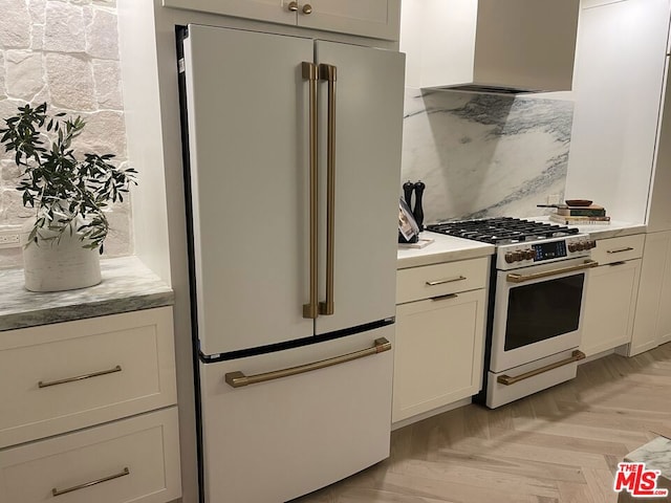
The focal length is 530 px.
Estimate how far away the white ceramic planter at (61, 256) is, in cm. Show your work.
Edges: (22, 260), (100, 260)
True size ≈ 24.2 cm
Apparent size = 100 - 22 = 78 px
Distance from the camera = focal length · true size / apparent size = 530 · 24.2 / 78 = 164.4 cm
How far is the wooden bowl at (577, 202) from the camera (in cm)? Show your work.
Edges: (565, 203), (592, 203)
True size ≈ 17.5 cm
Apparent size = 592 - 565 = 27 px
Distance from the camera = focal length · true size / apparent size = 530 · 17.5 / 27 = 343.5 cm
